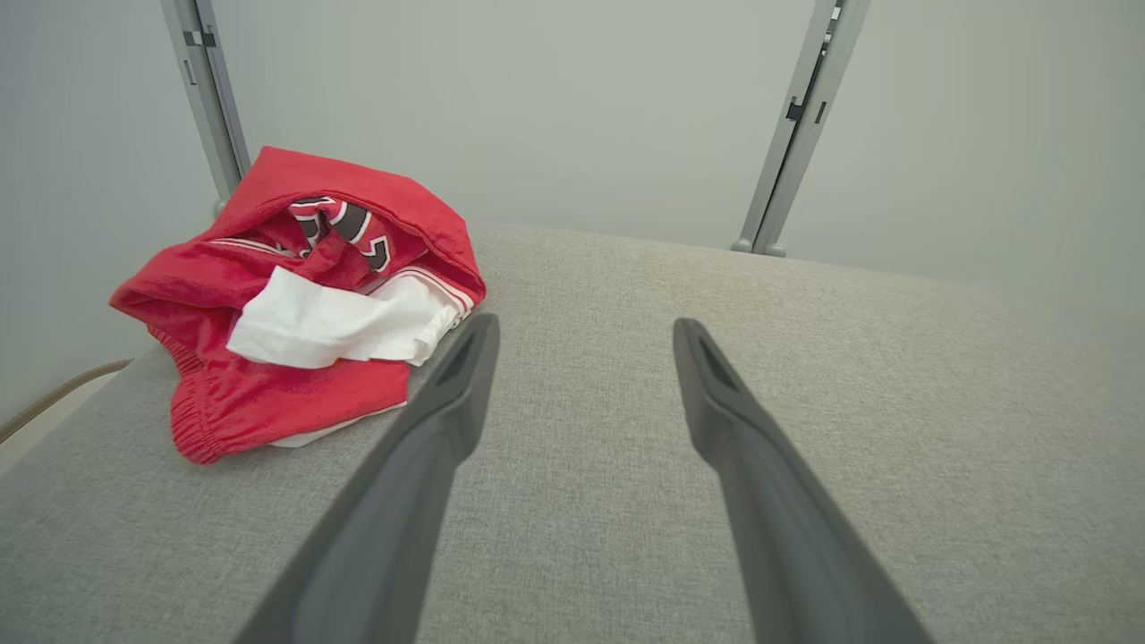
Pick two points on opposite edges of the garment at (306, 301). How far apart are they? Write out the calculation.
True size ≈ 19.6 cm
Edge pixels: (172, 430), (424, 188)
Size in pixels = √((424 − 172)² + (430 − 188)²) = 349 px
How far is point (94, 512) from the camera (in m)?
0.195
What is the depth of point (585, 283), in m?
0.387
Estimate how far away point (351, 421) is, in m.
0.239
